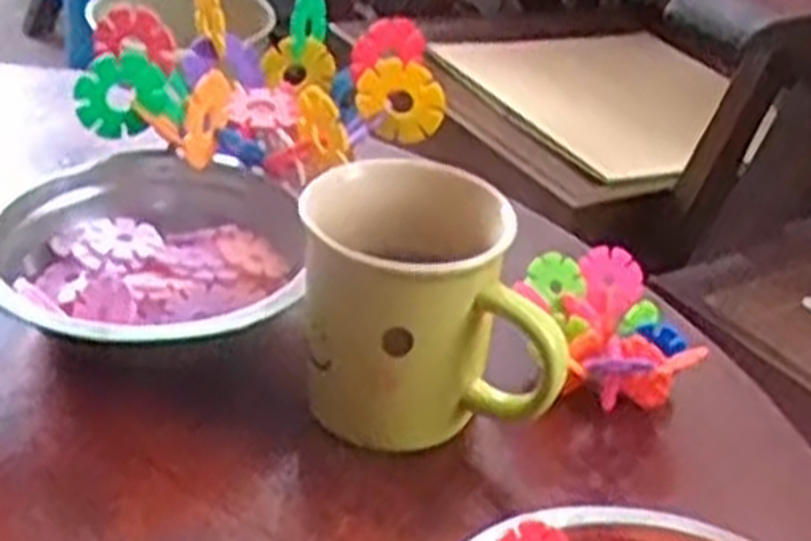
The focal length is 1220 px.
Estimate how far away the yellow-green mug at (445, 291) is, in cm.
47.8
